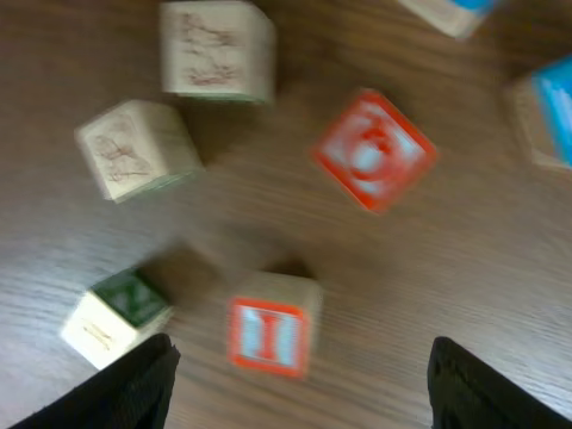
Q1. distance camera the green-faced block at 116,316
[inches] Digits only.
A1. 6.7

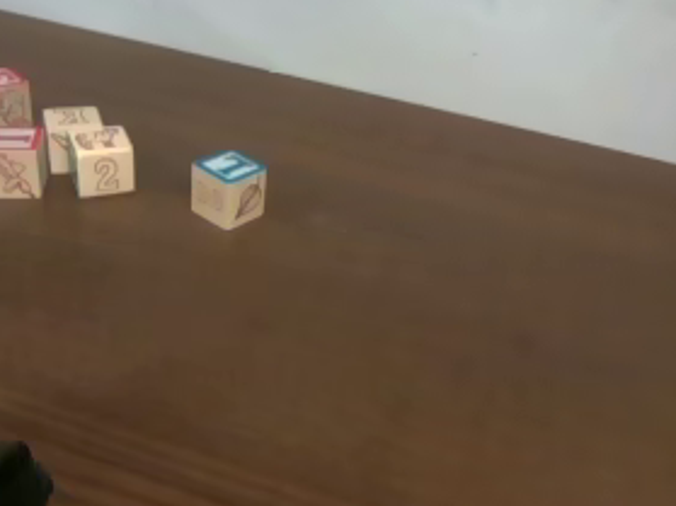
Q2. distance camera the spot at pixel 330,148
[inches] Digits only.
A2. 21.6

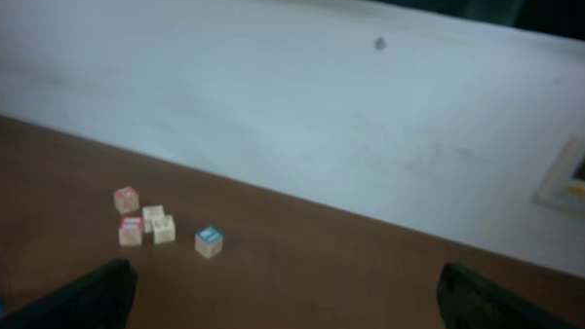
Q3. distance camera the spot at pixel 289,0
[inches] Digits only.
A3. 20.7

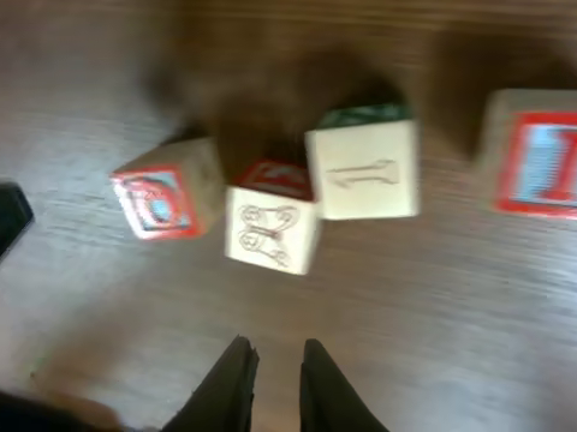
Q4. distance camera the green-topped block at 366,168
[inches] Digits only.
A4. 4.7

